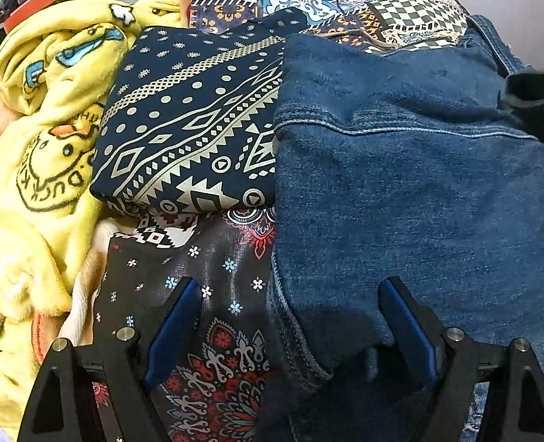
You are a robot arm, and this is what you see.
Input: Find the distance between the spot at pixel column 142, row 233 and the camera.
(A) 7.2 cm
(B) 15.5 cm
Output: B
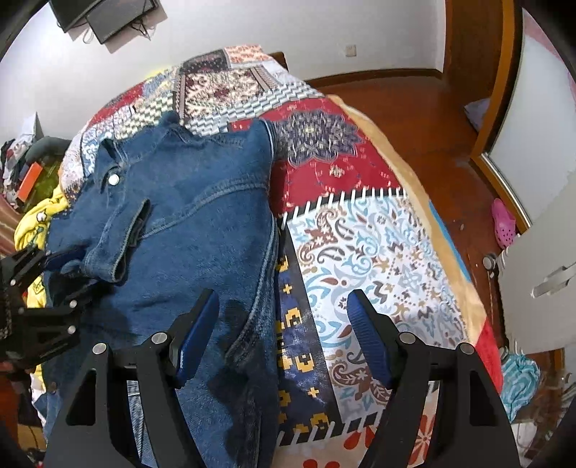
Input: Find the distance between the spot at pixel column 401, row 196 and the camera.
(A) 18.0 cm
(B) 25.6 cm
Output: A
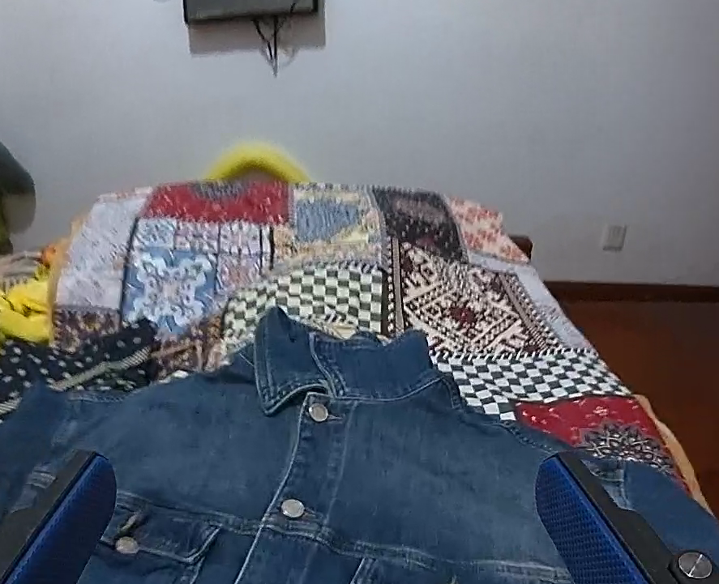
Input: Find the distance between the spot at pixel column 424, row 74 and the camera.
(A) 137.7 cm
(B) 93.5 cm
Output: A
